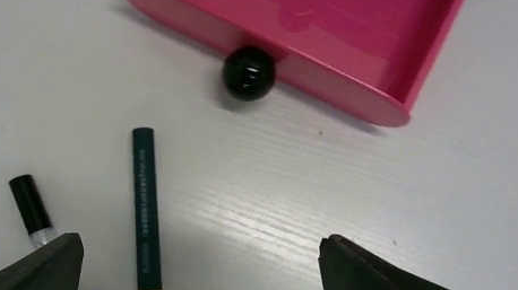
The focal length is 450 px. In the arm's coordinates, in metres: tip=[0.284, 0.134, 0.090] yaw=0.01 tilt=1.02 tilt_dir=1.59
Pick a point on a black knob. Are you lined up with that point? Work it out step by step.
Black knob: pixel (249, 71)
Spot straight below the gripper: (205, 247)
Error right in the picture ≈ 0.025 m
Error up in the picture ≈ 0.092 m
Picture right, in the arm's axes = (cos(yaw), sin(yaw)) = (cos(0.01), sin(0.01)) = (1.000, 0.010)
Picture up, in the arm's axes = (-sin(yaw), cos(yaw)) = (-0.010, 1.000)
Move = error right × picture right + error up × picture up = 0.025 × (1.000, 0.010) + 0.092 × (-0.010, 1.000) = (0.024, 0.092) m
Target = tip + move = (0.284, 0.134) + (0.024, 0.092) = (0.308, 0.226) m
Length of the move = √(0.024² + 0.092²) = 0.095 m
Lined up (within 0.02 m)? 0.095 ≥ 0.02, so no
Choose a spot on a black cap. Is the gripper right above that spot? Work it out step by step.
Black cap: pixel (27, 199)
Spot straight below the gripper: (205, 247)
Error right in the picture ≈ -0.100 m
Error up in the picture ≈ 0.027 m
Picture right, in the arm's axes = (cos(yaw), sin(yaw)) = (cos(0.01), sin(0.01)) = (1.000, 0.010)
Picture up, in the arm's axes = (-sin(yaw), cos(yaw)) = (-0.010, 1.000)
Move = error right × picture right + error up × picture up = -0.100 × (1.000, 0.010) + 0.027 × (-0.010, 1.000) = (-0.100, 0.026) m
Target = tip + move = (0.284, 0.134) + (-0.100, 0.026) = (0.184, 0.160) m
Length of the move = √((-0.100)² + 0.026²) = 0.103 m
Lined up (within 0.02 m)? 0.103 ≥ 0.02, so no
